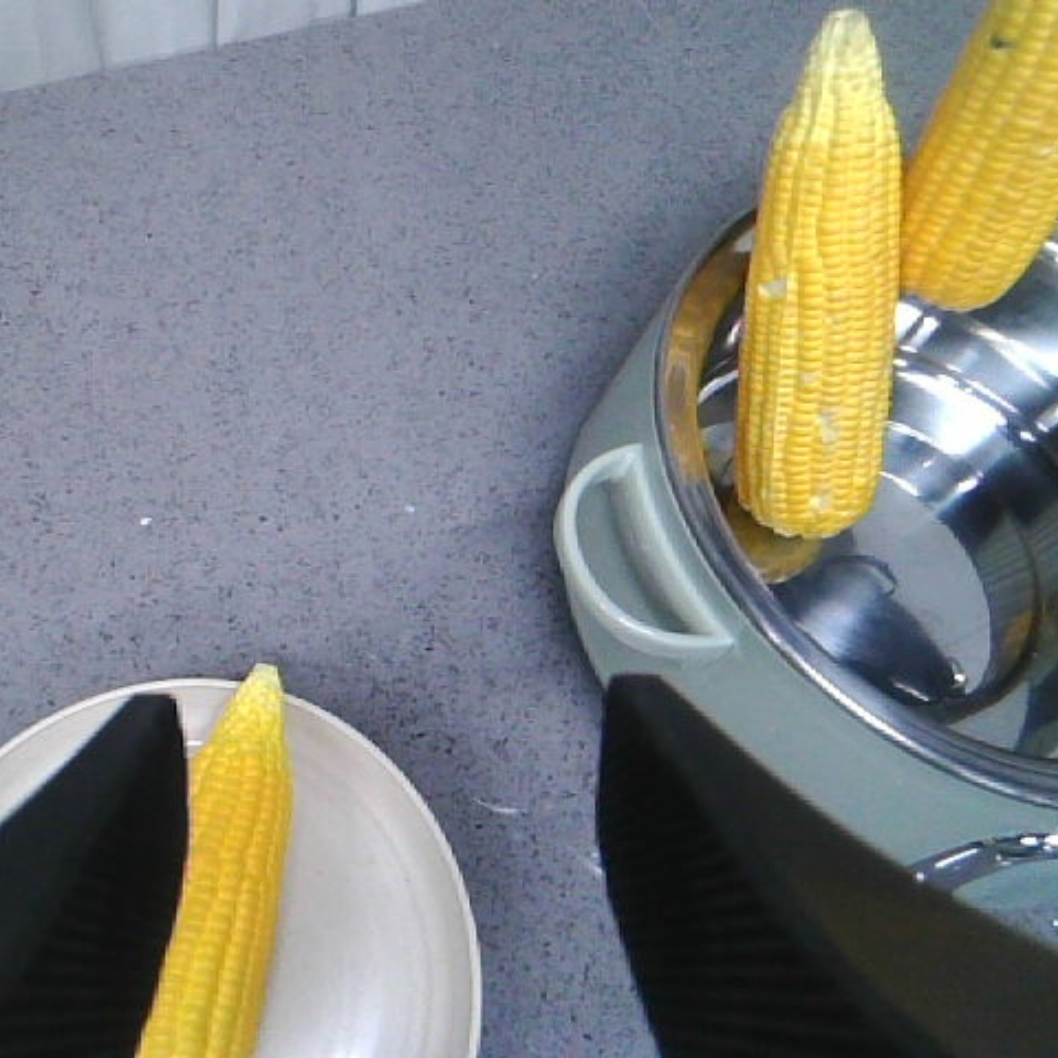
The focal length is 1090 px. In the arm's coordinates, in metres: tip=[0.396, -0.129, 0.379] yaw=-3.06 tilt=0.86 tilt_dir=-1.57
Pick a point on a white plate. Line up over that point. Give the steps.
White plate: at (375, 975)
Spot straight below the gripper: (289, 956)
Offset right in the image ≈ 0.030 m
Offset up in the image ≈ -0.005 m
Image right, in the arm's axes = (cos(yaw), sin(yaw)) = (cos(-3.06), sin(-3.06)) = (-0.997, -0.082)
Image up, in the arm's axes = (-sin(yaw), cos(yaw)) = (0.082, -0.997)
Move = offset right × image right + offset up × image up = 0.030 × (-0.997, -0.082) + (-0.005) × (0.082, -0.997) = (-0.030, 0.003) m
Target = tip + move = (0.396, -0.129) + (-0.030, 0.003) = (0.366, -0.126) m
Distance to move = √((-0.030)² + 0.003²) = 0.030 m
Lined up already (within 0.02 m)? 0.030 ≥ 0.02, so no
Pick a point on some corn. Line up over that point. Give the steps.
Corn: at (1021, 122)
Spot straight below the gripper: (289, 956)
Offset right in the image ≈ 0.205 m
Offset up in the image ≈ 0.224 m
Image right, in the arm's axes = (cos(yaw), sin(yaw)) = (cos(-3.06), sin(-3.06)) = (-0.997, -0.082)
Image up, in the arm's axes = (-sin(yaw), cos(yaw)) = (0.082, -0.997)
Move = offset right × image right + offset up × image up = 0.205 × (-0.997, -0.082) + 0.224 × (0.082, -0.997) = (-0.186, -0.240) m
Target = tip + move = (0.396, -0.129) + (-0.186, -0.240) = (0.210, -0.369) m
Distance to move = √((-0.186)² + (-0.240)²) = 0.304 m
Lined up already (within 0.02 m)? 0.304 ≥ 0.02, so no
